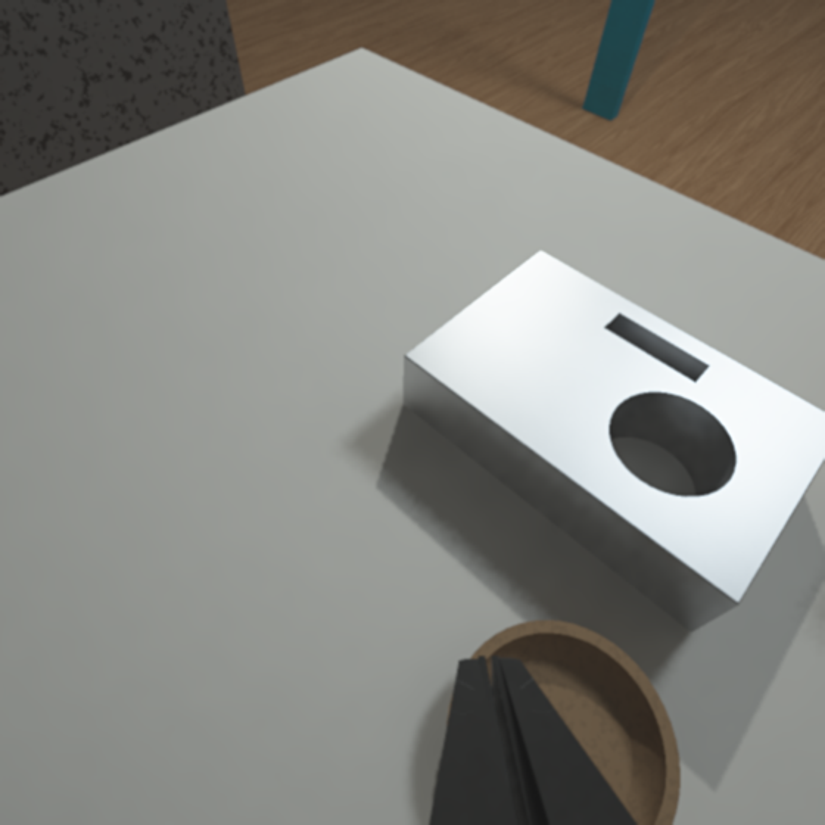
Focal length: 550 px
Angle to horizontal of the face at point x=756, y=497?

0°

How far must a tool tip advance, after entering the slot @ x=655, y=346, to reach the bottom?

1.1 cm

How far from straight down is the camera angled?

35°

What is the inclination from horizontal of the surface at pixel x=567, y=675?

0°

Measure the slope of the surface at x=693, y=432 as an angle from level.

90°

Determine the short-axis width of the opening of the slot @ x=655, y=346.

1.2 cm

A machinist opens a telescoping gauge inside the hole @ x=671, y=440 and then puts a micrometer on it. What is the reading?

4.2 cm

